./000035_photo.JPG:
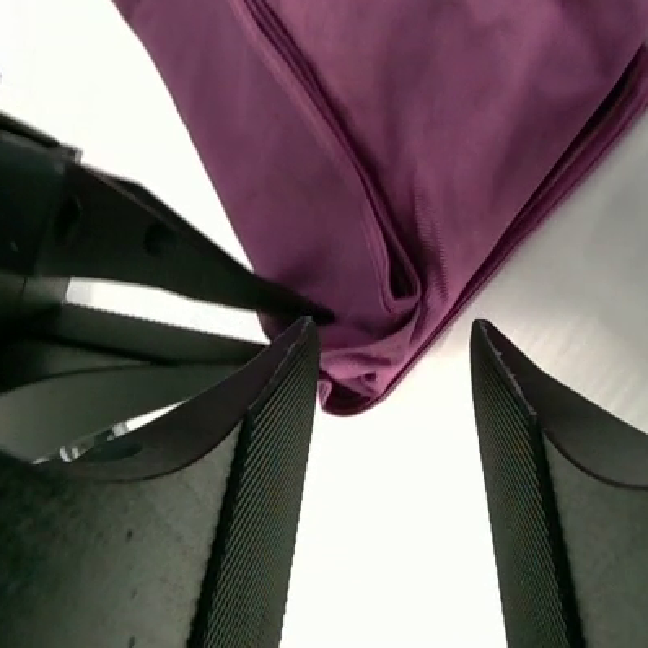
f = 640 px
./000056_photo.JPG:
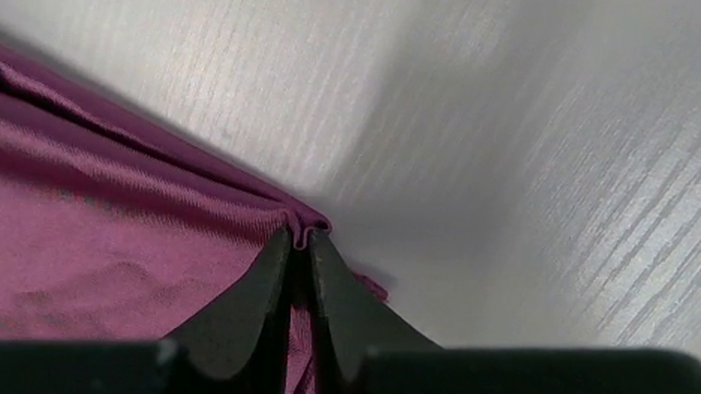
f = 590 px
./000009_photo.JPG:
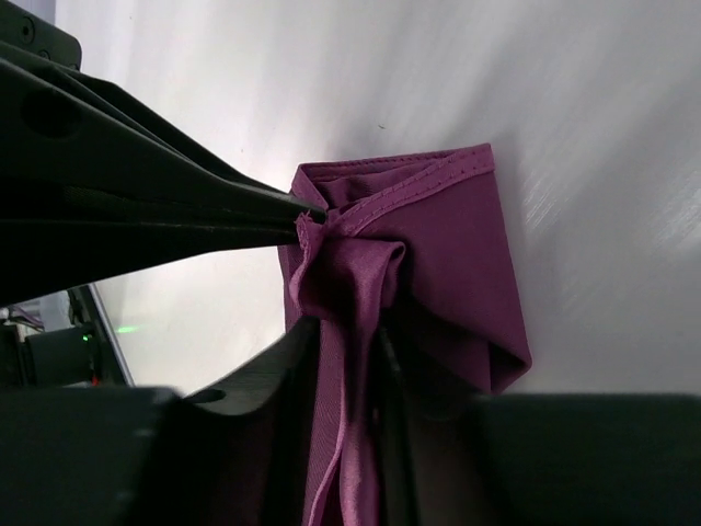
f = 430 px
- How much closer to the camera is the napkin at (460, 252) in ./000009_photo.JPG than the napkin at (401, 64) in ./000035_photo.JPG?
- 72mm
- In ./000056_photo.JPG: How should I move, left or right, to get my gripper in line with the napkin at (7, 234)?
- left
